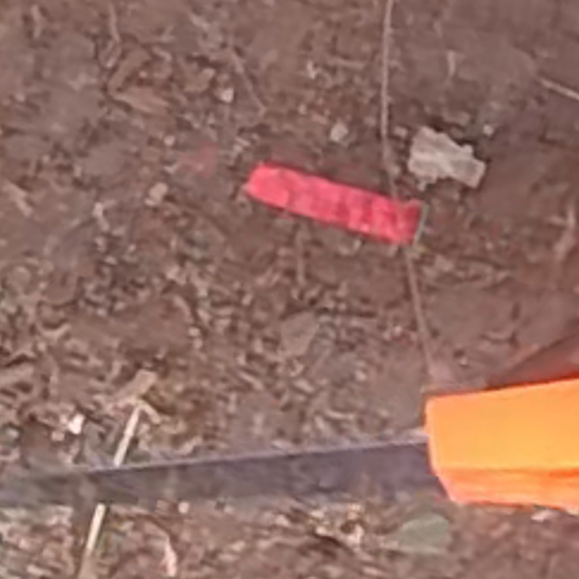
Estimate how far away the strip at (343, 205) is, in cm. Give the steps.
Endpoints: (246, 181), (418, 228)
Real size ≈ 6.1 cm
Apparent size = √((418 - 246)² + (228 - 181)²) = 178 px
Focal length ≈ 1400 px
Depth = focal length · real size / apparent size = 1400 · 6.1 / 178 = 48.0 cm
